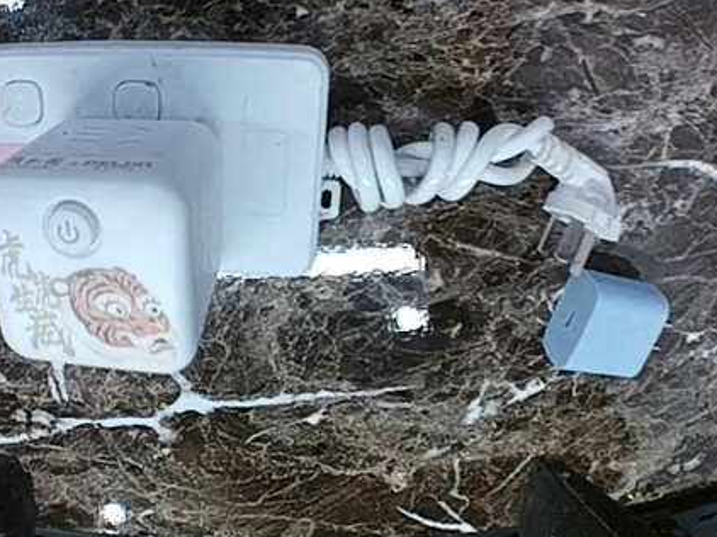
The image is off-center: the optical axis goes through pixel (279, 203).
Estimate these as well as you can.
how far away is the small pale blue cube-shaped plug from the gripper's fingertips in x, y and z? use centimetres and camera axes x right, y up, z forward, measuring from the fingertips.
[13.5, 0.4, 11.5]

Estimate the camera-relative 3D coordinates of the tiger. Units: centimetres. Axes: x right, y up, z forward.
[-4.0, -2.7, 14.1]

